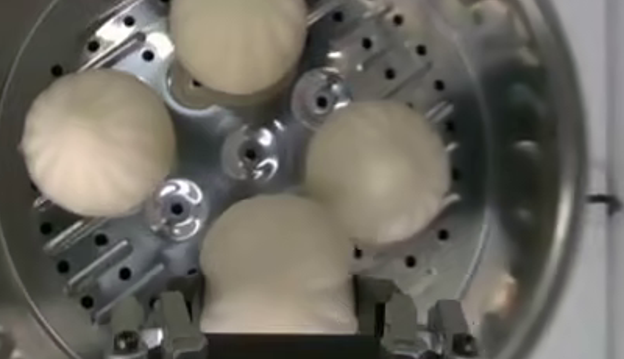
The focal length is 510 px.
Distance of the surface at 442,252 from the lens? Give it in cm. Answer in a sentence.
=> From the lens, the surface at 442,252 is about 29.4 cm away.
Less than 40 cm between the lens and the surface at 3,328?
=> yes
If you measured from the camera, would the surface at 19,106 or the surface at 567,331 be closer? Answer in a sentence.
=> Between the surface at 19,106 and the surface at 567,331, the one closer to the camera is the surface at 19,106.
